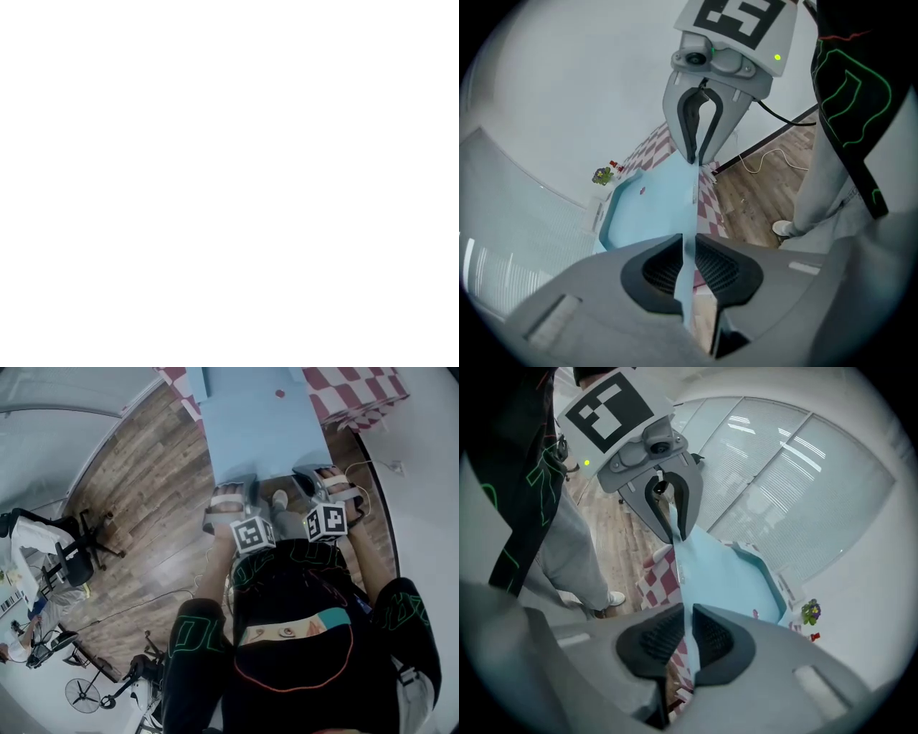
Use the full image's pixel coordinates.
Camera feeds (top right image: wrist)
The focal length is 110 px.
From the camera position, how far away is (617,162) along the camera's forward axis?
80.9cm

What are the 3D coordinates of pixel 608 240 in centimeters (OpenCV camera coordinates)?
(-29.9, 22.0, 32.5)

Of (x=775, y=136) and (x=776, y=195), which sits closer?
(x=776, y=195)

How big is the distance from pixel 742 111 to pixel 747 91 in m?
0.020

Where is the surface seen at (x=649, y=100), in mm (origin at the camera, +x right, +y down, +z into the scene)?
(-238, -505, 554)

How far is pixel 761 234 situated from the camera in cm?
65.9

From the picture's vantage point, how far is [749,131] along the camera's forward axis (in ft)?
2.699

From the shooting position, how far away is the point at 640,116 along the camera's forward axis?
61.0 cm

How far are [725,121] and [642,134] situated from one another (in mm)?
754

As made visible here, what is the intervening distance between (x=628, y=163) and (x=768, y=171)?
1137mm

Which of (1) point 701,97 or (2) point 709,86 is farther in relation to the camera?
(1) point 701,97

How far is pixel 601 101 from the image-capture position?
0.475m

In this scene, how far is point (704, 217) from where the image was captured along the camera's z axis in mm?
350

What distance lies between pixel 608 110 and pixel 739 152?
43.77 inches

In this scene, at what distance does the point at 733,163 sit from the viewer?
1.067 m

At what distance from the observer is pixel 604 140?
0.653m
